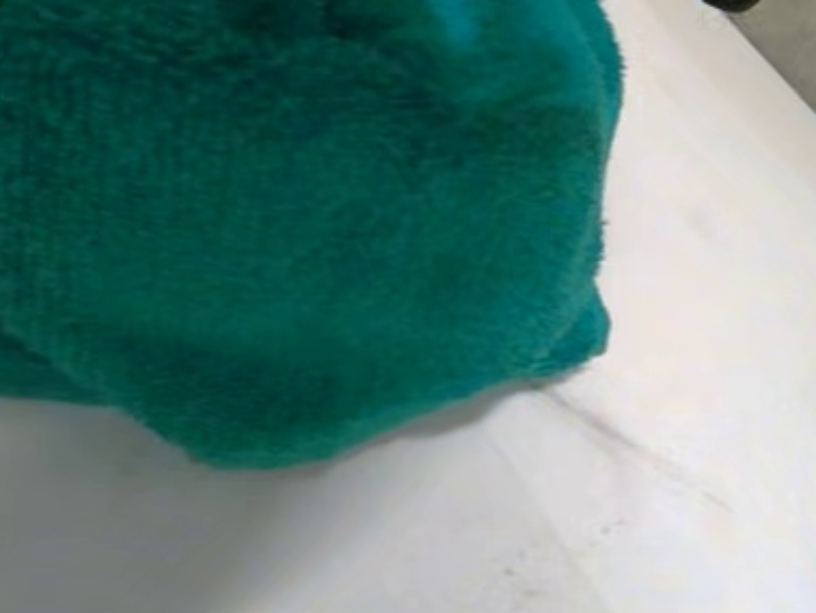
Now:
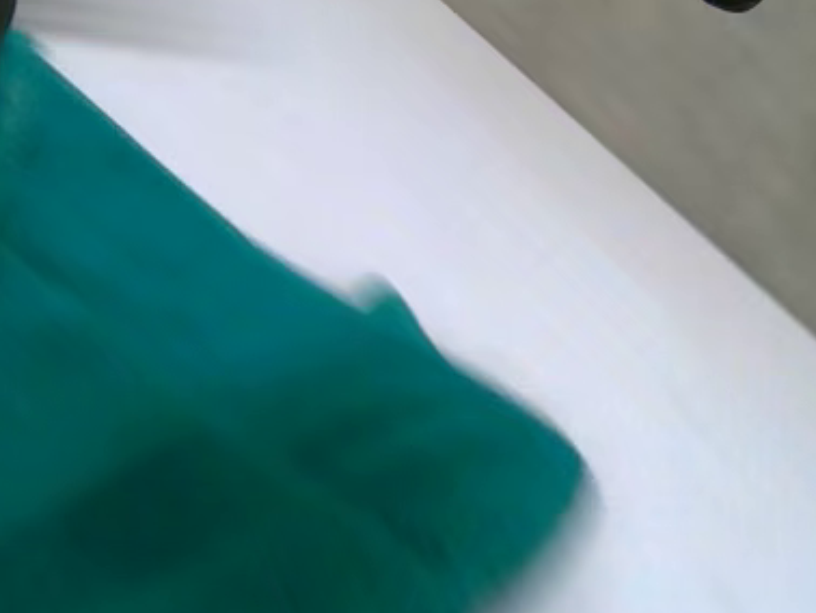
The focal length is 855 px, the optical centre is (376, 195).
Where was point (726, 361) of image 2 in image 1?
[711, 77]
